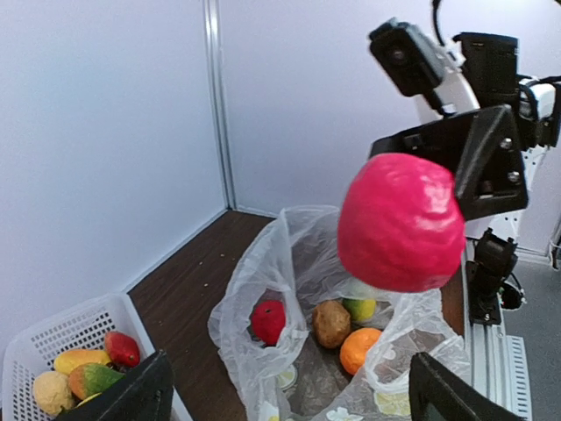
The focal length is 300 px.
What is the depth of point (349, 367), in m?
0.392
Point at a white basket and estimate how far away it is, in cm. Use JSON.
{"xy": [81, 326], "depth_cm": 41.3}
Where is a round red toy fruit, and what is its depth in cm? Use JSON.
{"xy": [401, 224], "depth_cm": 11.9}
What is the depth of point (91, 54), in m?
0.445
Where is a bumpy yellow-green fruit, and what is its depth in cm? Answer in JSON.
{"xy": [361, 309], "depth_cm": 48.1}
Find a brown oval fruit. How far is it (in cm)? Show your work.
Position in the image: (330, 317)
Opposite edges: (312, 324), (351, 324)
Span in the image = 351 - 312 = 39 px
True span ≈ 6.5 cm
Distance = focal length * true span / span in the image = 300 * 6.5 / 39 = 50.0 cm
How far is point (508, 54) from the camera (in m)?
0.173
